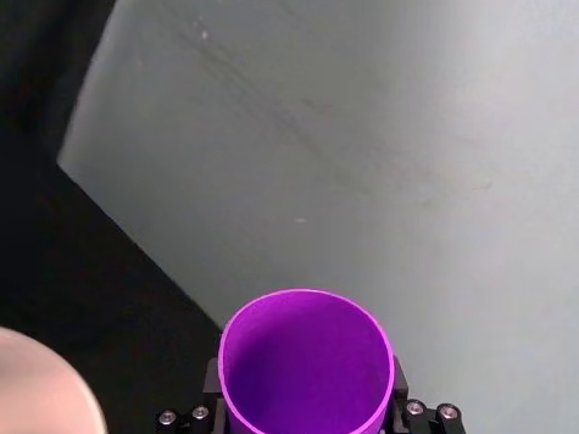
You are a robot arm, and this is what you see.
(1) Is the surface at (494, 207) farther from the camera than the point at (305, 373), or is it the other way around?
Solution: the surface at (494, 207)
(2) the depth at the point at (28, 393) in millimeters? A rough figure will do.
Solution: 264 mm
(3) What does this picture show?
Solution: A view from a gripper holding something round and purple, with a grey surface and a dark area beyond it and a pale pink rounded object at the lower left.
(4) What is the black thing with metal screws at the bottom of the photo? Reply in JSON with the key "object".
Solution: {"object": "gripper"}
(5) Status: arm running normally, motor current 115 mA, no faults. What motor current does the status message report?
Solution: 115 mA
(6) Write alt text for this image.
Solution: A round purple object held by a black gripper above a smooth grey surface, with a pale pink shape in the corner.
